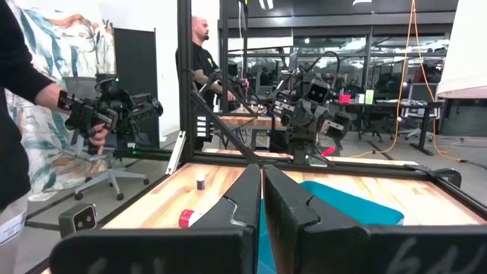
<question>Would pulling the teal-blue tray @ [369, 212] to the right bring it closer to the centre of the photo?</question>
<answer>no</answer>
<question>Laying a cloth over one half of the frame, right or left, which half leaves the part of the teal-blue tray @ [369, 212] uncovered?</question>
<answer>left</answer>
